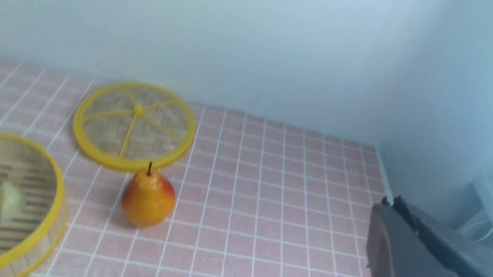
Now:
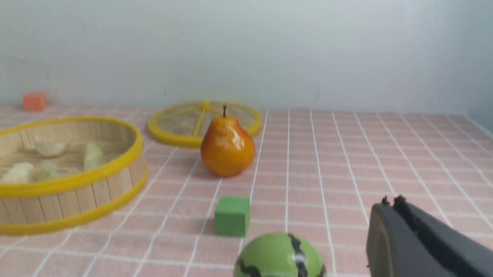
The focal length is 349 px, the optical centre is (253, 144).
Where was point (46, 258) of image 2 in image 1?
out of view
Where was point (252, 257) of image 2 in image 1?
out of view
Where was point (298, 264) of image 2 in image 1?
out of view
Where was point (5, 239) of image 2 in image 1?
out of view
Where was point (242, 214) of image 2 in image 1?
out of view
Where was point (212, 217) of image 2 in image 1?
out of view
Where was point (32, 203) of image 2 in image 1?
out of view
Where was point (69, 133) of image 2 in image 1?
out of view
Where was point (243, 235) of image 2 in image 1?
out of view
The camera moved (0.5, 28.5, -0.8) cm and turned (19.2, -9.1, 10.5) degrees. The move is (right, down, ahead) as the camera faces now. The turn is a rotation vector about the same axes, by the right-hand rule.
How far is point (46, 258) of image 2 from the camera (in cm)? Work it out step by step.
Same point in image 1: out of view, so can't triangulate
Estimated depth ≈ 36.8 cm
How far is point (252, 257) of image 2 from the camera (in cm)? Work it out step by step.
Same point in image 1: out of view, so can't triangulate
Estimated depth ≈ 27.0 cm
